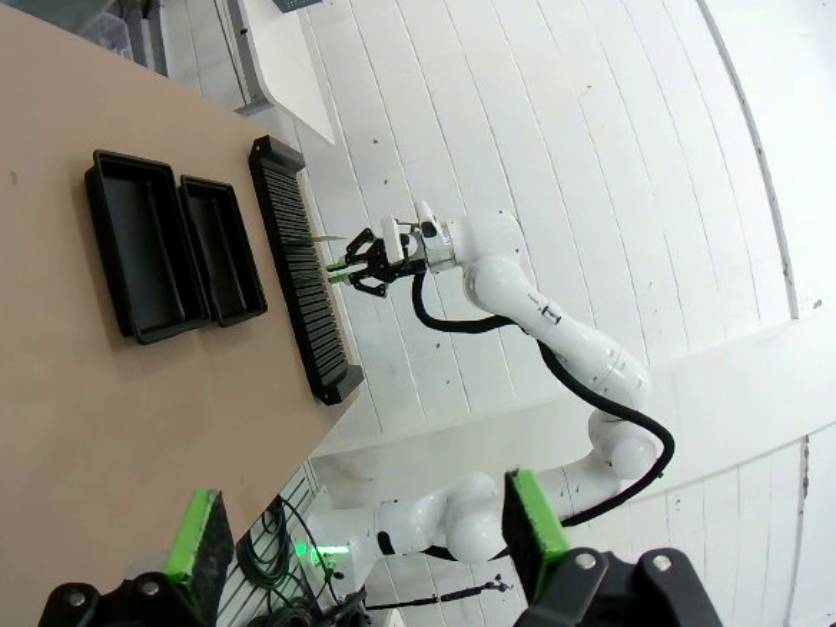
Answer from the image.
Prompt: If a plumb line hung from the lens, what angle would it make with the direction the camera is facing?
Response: 83°

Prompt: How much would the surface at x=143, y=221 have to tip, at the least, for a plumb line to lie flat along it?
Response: 88°

